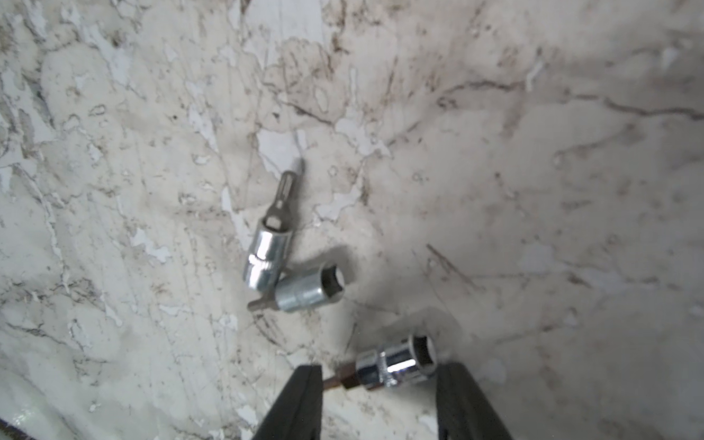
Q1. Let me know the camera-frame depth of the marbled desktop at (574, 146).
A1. approximately 0.070 m

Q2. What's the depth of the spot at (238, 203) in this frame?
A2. approximately 0.110 m

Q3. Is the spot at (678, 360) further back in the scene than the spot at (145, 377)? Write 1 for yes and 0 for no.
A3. 0

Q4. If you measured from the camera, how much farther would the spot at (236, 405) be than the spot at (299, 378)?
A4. approximately 0.049 m

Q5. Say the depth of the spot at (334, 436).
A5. approximately 0.125 m

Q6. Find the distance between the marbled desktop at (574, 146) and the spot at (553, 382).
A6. approximately 0.054 m

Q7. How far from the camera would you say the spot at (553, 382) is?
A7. approximately 0.088 m

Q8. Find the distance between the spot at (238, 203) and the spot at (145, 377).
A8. approximately 0.098 m

